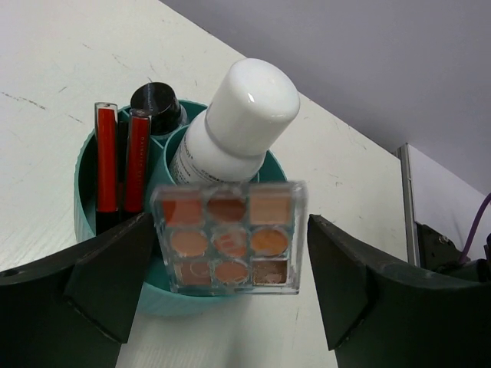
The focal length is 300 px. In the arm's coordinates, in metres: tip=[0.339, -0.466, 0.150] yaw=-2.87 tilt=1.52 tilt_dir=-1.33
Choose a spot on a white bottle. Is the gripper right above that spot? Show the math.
White bottle: at (227, 139)
Going straight down, the gripper lands at: (229, 220)
Gap right in the image ≈ -0.014 m
Gap up in the image ≈ 0.024 m
Image right, in the arm's axes = (cos(yaw), sin(yaw)) = (cos(-2.87), sin(-2.87)) = (-0.963, -0.268)
Image up, in the arm's axes = (-sin(yaw), cos(yaw)) = (0.268, -0.963)
Move = gap right × image right + gap up × image up = -0.014 × (-0.963, -0.268) + 0.024 × (0.268, -0.963) = (0.020, -0.019) m
Target = tip + move = (0.339, -0.466) + (0.020, -0.019) = (0.359, -0.485) m
Distance to move = √(0.020² + (-0.019)²) = 0.028 m
Lined up (within 0.02 m)? 0.028 ≥ 0.02, so no
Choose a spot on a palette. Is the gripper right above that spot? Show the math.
Palette: at (231, 238)
Going straight down, the gripper lands at: (229, 220)
Gap right in the image ≈ 0.000 m
Gap up in the image ≈ -0.012 m
Image right, in the arm's axes = (cos(yaw), sin(yaw)) = (cos(-2.87), sin(-2.87)) = (-0.963, -0.268)
Image up, in the arm's axes = (-sin(yaw), cos(yaw)) = (0.268, -0.963)
Move = gap right × image right + gap up × image up = 0.000 × (-0.963, -0.268) + (-0.012) × (0.268, -0.963) = (-0.003, 0.012) m
Target = tip + move = (0.339, -0.466) + (-0.003, 0.012) = (0.336, -0.454) m
Distance to move = √((-0.003)² + 0.012²) = 0.012 m
Lined up (within 0.02 m)? 0.012 < 0.02, so yes
